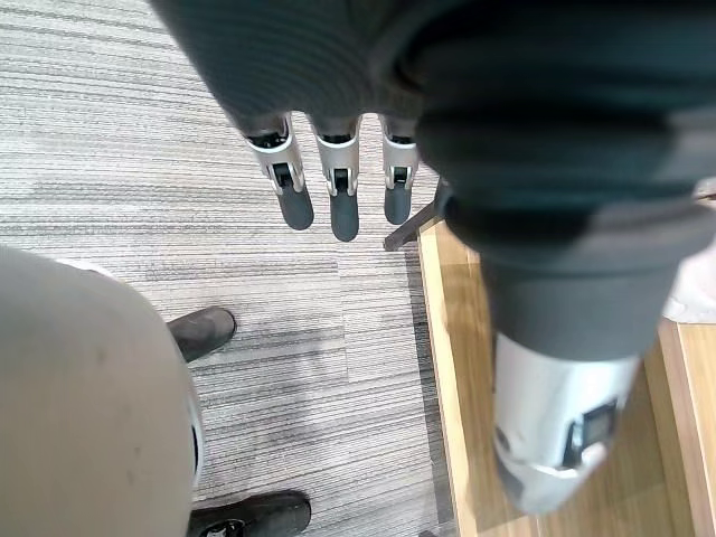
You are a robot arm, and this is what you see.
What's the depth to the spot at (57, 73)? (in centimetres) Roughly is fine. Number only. 49
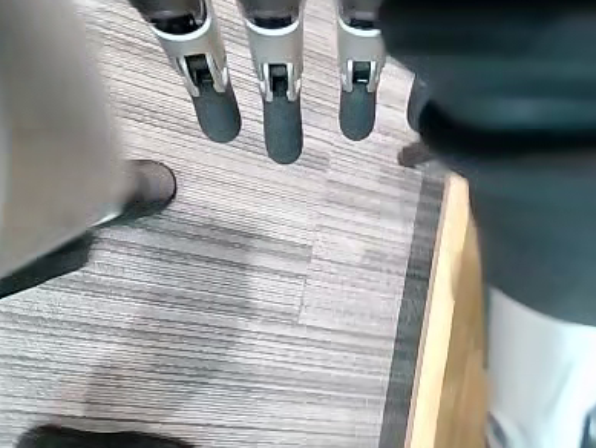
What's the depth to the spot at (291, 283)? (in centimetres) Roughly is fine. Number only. 57
